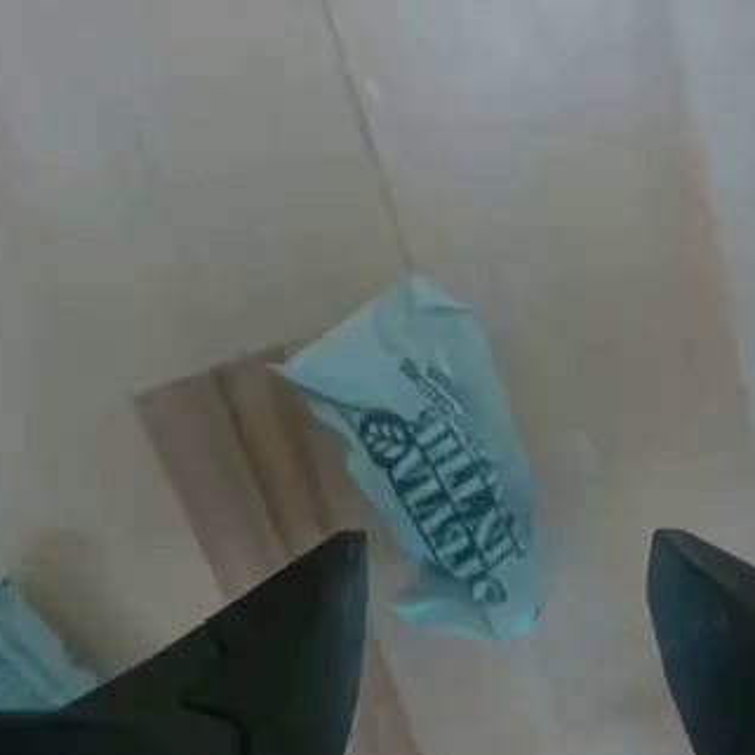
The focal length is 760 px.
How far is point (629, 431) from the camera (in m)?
0.118
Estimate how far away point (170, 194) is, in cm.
10.0
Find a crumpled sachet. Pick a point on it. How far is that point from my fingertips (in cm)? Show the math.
Where the fingertips would meet: pixel (510, 558), depth ≈ 10.9 cm
Crumpled sachet: pixel (436, 471), depth ≈ 10.7 cm
Forward = object depth - fingertip depth = 10.7 - 10.9 = -0.2 cm
Right of the fingertips ≈ -1.1 cm
Down from the fingertips ≈ -1.3 cm
Distance = sqrt(forward^2 + right^2 + down^2) = sqrt((-0.2)^2 + (-1.1)^2 + (-1.3)^2) = 1.7 cm
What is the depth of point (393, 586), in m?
0.121
